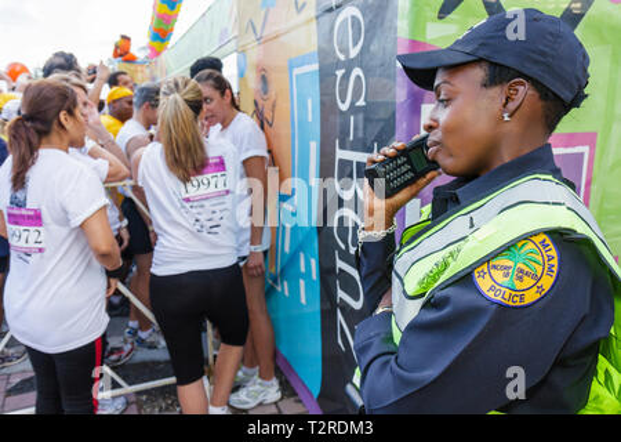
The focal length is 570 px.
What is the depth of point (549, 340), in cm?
78.3
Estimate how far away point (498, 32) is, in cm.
87.3
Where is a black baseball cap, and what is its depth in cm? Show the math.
Location: (514, 51)
Edge pixels: (398, 55), (588, 55)
Size in the image = 588 - 398 = 190 px
True size ≈ 28.6 cm
Distance = focal length · true size / size in the image = 570 · 28.6 / 190 = 85.8 cm
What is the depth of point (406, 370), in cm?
84.6
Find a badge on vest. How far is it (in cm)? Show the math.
Location: (519, 272)
Edge pixels: (482, 293), (556, 252)
Size in the image = √((556 - 482)² + (293 - 252)²) = 85 px
True size ≈ 11.6 cm
Distance = focal length · true size / size in the image = 570 · 11.6 / 85 = 77.8 cm
